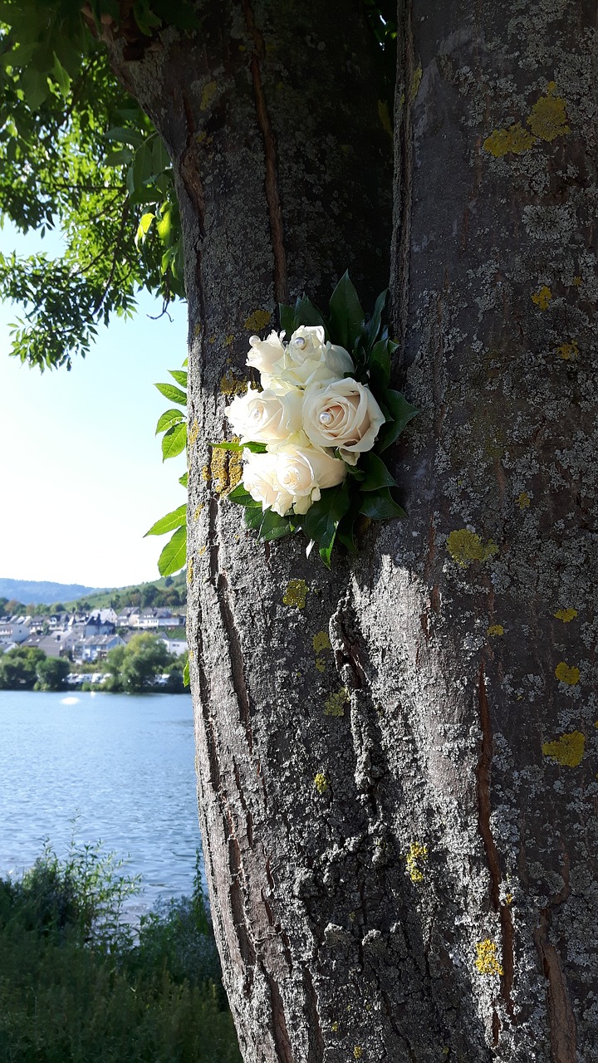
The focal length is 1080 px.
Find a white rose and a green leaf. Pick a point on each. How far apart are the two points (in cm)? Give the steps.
White rose: pixel (309, 360), depth ≈ 87.4 cm
Green leaf: pixel (345, 314), depth ≈ 89.9 cm
Offset in the image plane ≈ 5.3 cm
Depth offset = 89.9 − 87.4 = 2.5 cm
Straight-line distance = √(offset in the image plane² + depth offset²) = √(5.3² + 2.5²) = 5.9 cm
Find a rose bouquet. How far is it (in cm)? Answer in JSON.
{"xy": [318, 423], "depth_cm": 86.0}
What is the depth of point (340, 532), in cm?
85.9
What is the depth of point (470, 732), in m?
0.769
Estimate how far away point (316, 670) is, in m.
0.842
